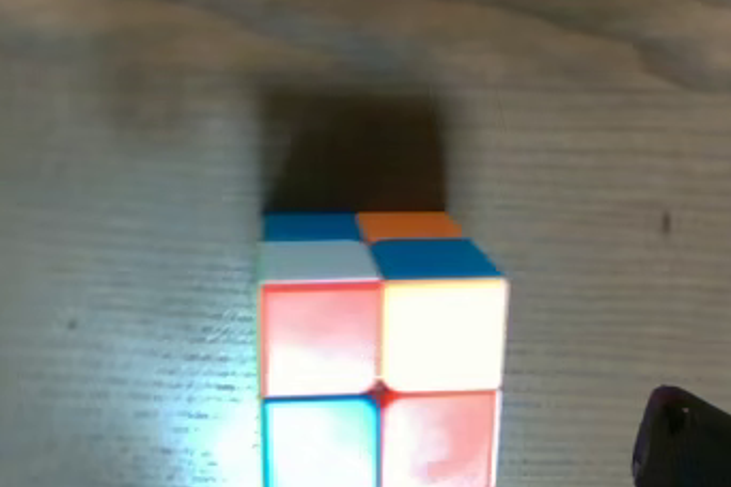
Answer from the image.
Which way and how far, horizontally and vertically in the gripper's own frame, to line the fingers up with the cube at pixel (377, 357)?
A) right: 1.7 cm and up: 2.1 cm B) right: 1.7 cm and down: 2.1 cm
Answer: B
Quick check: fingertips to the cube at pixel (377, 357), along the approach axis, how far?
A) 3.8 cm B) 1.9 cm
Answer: A
